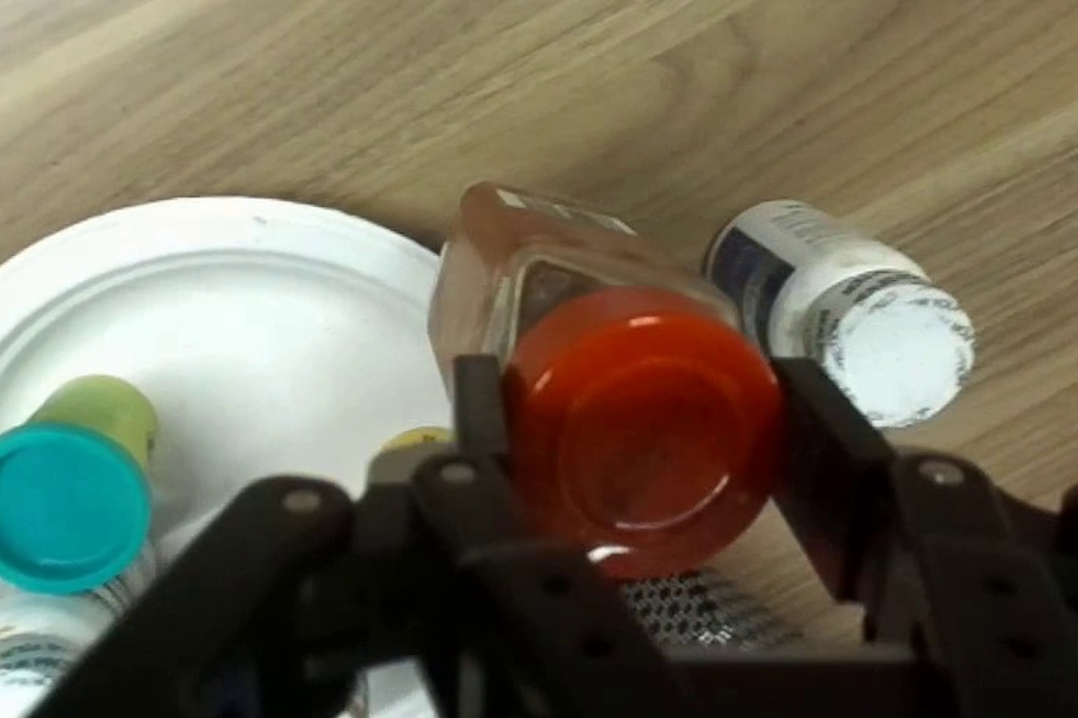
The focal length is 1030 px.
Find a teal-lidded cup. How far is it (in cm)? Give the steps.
Pixel: (58, 496)
Opposite edges: (20, 425), (129, 563)
Apparent size = sqrt((129 - 20)^2 + (563 - 425)^2) = 176 px
True size ≈ 5.0 cm
Distance from the camera = focal length * true size / apparent size = 1030 * 5.0 / 176 = 29.3 cm
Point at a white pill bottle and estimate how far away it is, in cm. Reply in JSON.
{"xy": [842, 304], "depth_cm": 25.9}
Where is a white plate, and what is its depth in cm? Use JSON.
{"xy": [238, 300], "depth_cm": 32.4}
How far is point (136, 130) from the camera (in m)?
0.31
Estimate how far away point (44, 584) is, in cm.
28.8
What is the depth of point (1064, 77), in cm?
32.8
